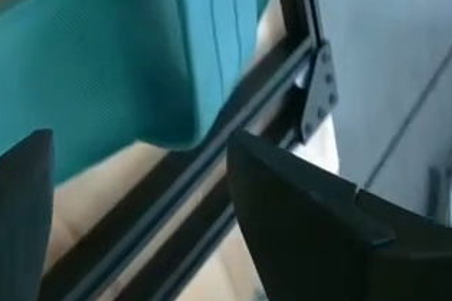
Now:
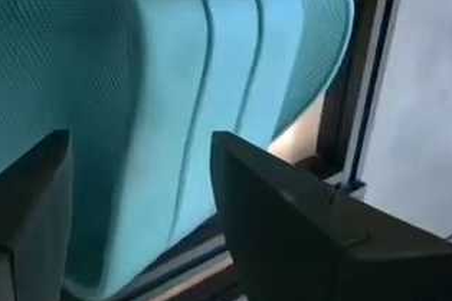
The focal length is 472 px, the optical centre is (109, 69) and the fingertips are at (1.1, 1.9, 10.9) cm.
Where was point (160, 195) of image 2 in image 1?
[211, 71]
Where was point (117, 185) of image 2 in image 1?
[192, 78]
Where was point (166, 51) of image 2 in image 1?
out of view
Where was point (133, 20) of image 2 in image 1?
out of view
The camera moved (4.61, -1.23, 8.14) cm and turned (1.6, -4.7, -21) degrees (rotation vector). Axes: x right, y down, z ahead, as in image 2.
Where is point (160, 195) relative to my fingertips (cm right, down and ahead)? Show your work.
Match in image 1: (211, 71)
Lens distortion: small
Without the rotation = (211, 71) rotated by (-1.6, 4.7, 21) degrees = (242, 128)
Disparity in x = 242 - 160 = 82 px
Pixels from centre = 242 - 109 = 133 px
Depth = (focal length * move right - pixels from centre * move ahead) / disparity = (472 * 4.61 - 133 * 8.14) / 82 = (2175.92 - 1082.62) / 82 = 1093.3 / 82 = 13.3 cm
Right of the camera = (x - centre x) * depth / focal length = (160 - 109) * 13.3 / 472 = 1.4 cm
Down from the camera = (y - centre y) * depth / focal length = (195 - 69) * 13.3 / 472 = 3.6 cm
Offset = (right, down, depth) - fingertips = (1.4, 3.6, 13.3) - (1.1, 1.9, 10.9) = (0.3, 1.7, 2.4) cm
Is that point where the fingertips would close? no
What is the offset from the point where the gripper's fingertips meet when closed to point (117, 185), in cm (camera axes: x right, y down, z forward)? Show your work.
Match in image 1: (192, 78)
Lens distortion: small
Without the rotation = (192, 78) rotated by (-1.6, 4.7, 21) degrees = (221, 128)
Disparity in x = 221 - 117 = 104 px
Pixels from centre = 221 - 109 = 112 px
Depth = (focal length * move right - pixels from centre * move ahead) / disparity = (472 * 4.61 - 112 * 8.14) / 104 = (2175.92 - 911.68) / 104 = 1264.24 / 104 = 12.2 cm
Right of the camera = (x - centre x) * depth / focal length = (117 - 109) * 12.2 / 472 = 0.2 cm
Down from the camera = (y - centre y) * depth / focal length = (185 - 69) * 12.2 / 472 = 3.0 cm
Offset = (right, down, depth) - fingertips = (0.2, 3.0, 12.2) - (1.1, 1.9, 10.9) = (-0.9, 1.1, 1.3) cm
Is that point where the fingertips would close? maybe
